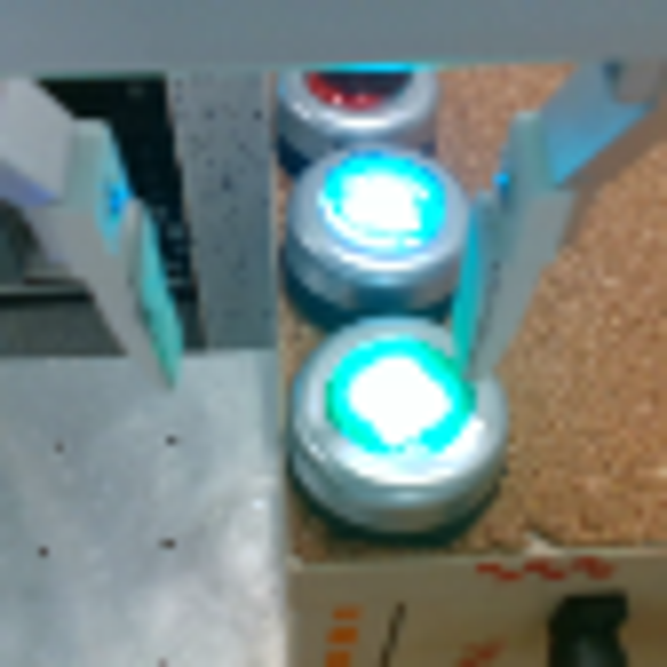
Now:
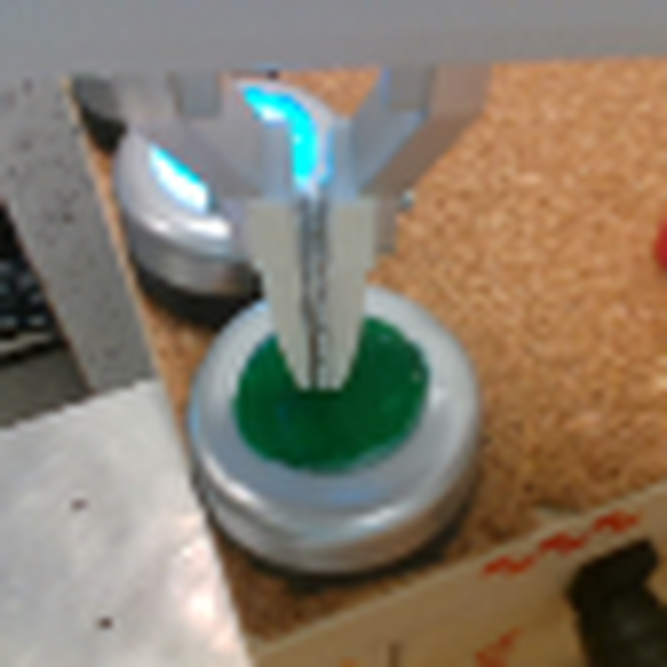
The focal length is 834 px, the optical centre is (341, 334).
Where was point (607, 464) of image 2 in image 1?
[596, 519]
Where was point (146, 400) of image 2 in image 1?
[253, 367]
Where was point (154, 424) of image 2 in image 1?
[254, 391]
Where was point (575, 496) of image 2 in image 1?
[563, 534]
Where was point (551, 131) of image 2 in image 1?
[645, 246]
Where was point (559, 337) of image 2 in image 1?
[592, 412]
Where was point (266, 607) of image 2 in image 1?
[309, 539]
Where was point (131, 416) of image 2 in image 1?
[236, 378]
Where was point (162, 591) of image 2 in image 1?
[220, 535]
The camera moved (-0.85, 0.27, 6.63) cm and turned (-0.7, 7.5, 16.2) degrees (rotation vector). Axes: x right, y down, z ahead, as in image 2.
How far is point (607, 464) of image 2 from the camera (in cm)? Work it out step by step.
Match in image 1: (596, 519)
Lens distortion: small
With the camera's turn undone = (596, 519) rotated by (0.7, -7.5, -16.2) degrees = (520, 442)
Shift in x = 520 - 607 = -87 px
Pixels from centre = 520 - 341 = 179 px
Depth = (focal length * move right - pixels from centre * move ahead) / shift = (834 * (-0.85) - 179 * 6.63) / (-87) = (-708.9 - 1186.77) / (-87) = -1895.67 / (-87) = 21.8 cm
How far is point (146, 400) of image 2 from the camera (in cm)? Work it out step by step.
Match in image 1: (253, 367)
Lens distortion: small
With the camera's turn undone = (253, 367) rotated by (0.7, -7.5, -16.2) degrees = (154, 397)
Shift in x = 154 - 146 = 8 px, too small to triangulate
Estimated depth: about 73.9 cm
